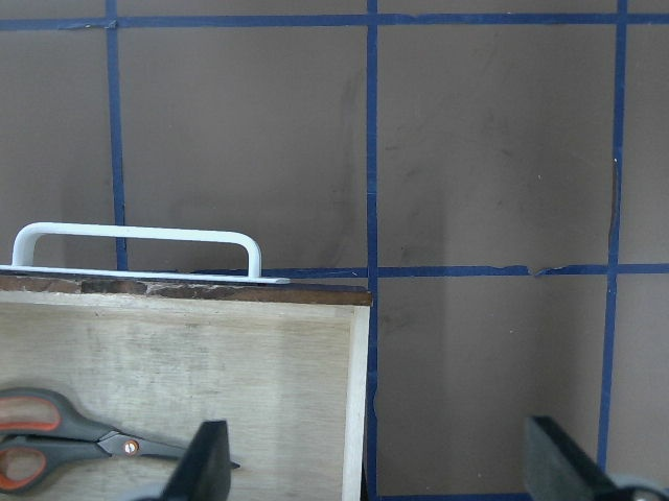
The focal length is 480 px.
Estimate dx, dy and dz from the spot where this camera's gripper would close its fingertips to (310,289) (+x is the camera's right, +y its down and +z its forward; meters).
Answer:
(-0.029, -0.034, 0.143)

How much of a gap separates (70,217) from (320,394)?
0.995 ft

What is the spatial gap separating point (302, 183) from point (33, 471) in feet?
1.032

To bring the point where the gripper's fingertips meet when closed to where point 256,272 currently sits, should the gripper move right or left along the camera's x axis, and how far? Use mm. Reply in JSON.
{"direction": "left", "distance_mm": 68}

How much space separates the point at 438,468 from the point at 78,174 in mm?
464

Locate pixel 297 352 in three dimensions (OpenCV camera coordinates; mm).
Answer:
(-32, 79, 364)

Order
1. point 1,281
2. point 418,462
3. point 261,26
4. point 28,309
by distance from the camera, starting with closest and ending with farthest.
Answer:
point 1,281 → point 28,309 → point 261,26 → point 418,462

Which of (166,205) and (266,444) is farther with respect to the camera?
(166,205)

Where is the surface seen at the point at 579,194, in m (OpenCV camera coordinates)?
(0.235, -0.052, 0.474)

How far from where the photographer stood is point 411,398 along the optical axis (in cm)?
49.1

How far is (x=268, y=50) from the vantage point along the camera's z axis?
1.499 feet

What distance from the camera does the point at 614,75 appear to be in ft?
1.519

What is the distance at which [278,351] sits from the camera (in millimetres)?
364

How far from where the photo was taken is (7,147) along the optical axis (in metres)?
0.463

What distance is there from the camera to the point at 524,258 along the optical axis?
0.479 metres

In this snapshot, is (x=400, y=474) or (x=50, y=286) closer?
(x=50, y=286)

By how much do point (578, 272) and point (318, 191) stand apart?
271 mm

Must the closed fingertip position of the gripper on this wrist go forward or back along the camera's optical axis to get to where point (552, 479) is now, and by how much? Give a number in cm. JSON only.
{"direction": "back", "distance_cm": 3.4}

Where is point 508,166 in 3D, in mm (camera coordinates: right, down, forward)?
(164, -79, 470)

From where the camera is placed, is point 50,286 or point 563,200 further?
point 563,200

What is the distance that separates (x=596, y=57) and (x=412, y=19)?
0.593 ft

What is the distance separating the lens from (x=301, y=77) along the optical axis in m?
0.460

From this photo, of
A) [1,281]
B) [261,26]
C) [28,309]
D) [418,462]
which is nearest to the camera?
[1,281]

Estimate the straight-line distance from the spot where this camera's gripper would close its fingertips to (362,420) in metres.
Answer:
0.198

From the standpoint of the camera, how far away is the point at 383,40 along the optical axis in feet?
1.501

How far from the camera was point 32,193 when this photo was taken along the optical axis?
467 millimetres

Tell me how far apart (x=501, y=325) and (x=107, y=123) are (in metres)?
0.433
